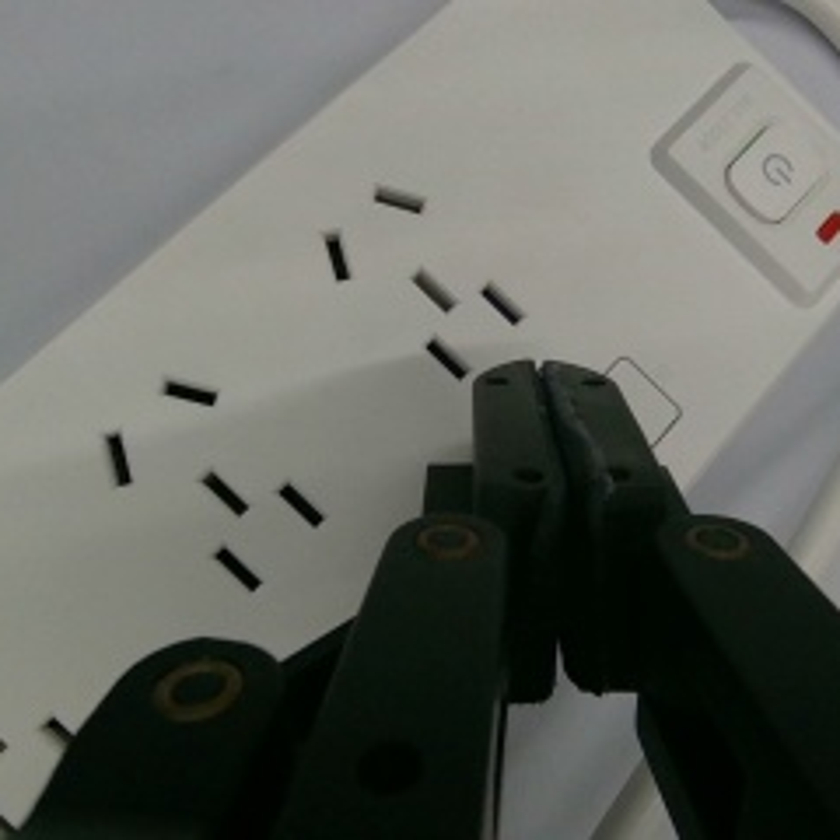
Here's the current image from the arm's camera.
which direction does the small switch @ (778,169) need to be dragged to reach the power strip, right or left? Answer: Left.
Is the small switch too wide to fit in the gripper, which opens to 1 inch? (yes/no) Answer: No.
